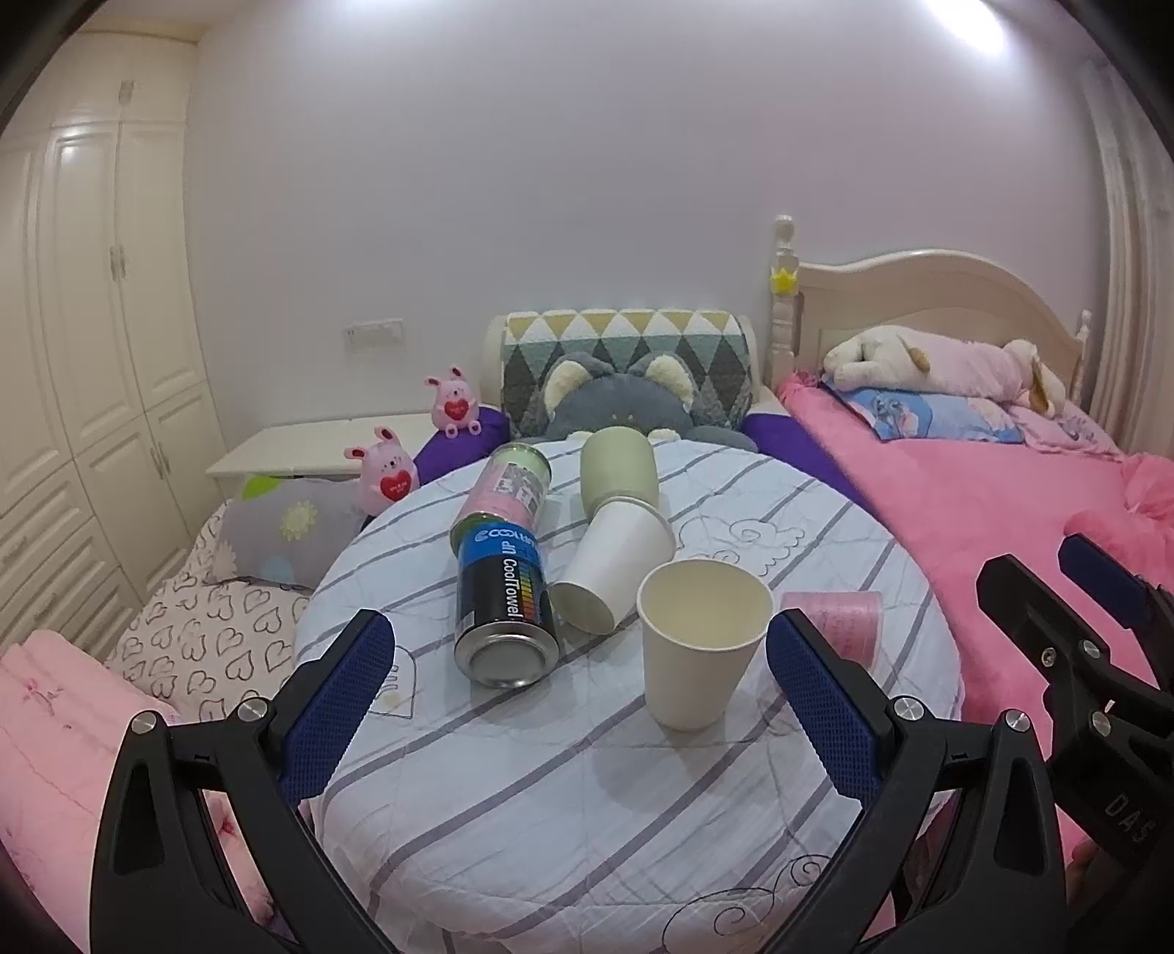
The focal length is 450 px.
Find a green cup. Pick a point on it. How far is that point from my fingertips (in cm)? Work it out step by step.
Where the fingertips would meet: at (576, 601), depth ~ 13.1 cm
Green cup: at (617, 461), depth ~ 41.1 cm
Ahead = object depth - fingertip depth = 41.1 - 13.1 = 28.0 cm
Right of the fingertips ~ 3.7 cm
Down from the fingertips ~ -5.4 cm
Straight-line distance = sqrt(ahead**2 + right**2 + down**2) = sqrt(28.0**2 + 3.7**2 + (-5.4)**2) = 28.8 cm
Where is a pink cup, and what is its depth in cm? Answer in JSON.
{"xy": [845, 617], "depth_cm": 22.9}
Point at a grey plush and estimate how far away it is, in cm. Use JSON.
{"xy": [613, 398], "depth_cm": 101.2}
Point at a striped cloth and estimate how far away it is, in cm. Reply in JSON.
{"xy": [536, 820], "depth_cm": 18.6}
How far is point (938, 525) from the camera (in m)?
0.600
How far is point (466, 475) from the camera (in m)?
0.533
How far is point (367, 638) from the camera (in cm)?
9.3
